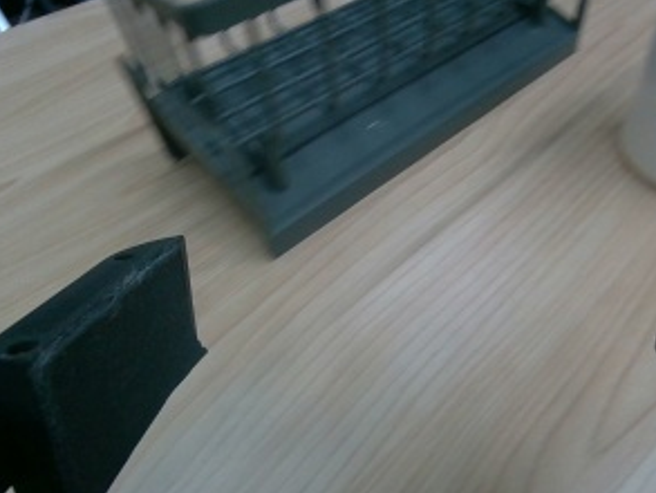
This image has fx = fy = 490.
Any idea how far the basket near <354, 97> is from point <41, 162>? Around 17.4 centimeters
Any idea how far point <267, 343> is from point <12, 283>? Around 12.0 centimeters
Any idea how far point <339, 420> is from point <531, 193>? Around 13.0 centimeters
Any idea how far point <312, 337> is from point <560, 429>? Around 9.0 centimeters
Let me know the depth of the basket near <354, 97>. Around 23.3 centimeters
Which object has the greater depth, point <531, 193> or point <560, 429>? Point <531, 193>
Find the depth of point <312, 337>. Around 18.3 centimeters
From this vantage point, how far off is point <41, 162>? Around 27.8 centimeters
